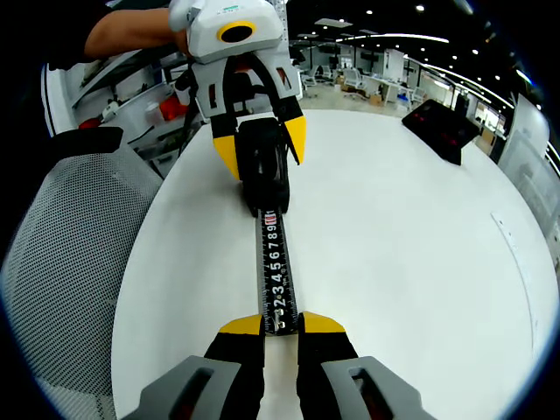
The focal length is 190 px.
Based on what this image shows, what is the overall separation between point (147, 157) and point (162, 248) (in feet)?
4.815

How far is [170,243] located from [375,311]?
0.211 metres

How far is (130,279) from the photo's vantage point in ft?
0.482

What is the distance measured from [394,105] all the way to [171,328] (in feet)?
16.128

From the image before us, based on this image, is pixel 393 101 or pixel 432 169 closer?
pixel 432 169

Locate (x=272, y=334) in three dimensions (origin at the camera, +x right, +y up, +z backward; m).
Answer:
(-0.006, -0.076, -0.110)

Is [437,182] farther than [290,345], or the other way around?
[437,182]

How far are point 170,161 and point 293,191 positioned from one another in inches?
53.69

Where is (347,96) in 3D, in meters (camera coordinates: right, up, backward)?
(1.503, 2.888, -3.320)

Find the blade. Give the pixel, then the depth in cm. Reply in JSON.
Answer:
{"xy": [273, 253], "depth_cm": 15.0}

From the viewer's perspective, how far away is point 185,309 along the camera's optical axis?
0.429 feet

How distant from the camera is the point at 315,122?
37.4 cm

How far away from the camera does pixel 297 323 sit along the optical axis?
110 mm

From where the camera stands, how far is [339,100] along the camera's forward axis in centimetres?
306.8

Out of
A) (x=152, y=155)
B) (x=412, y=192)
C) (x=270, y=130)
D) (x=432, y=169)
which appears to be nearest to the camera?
(x=270, y=130)

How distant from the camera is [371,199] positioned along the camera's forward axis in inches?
7.89

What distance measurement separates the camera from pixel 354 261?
0.152 metres

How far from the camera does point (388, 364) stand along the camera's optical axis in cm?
9.1
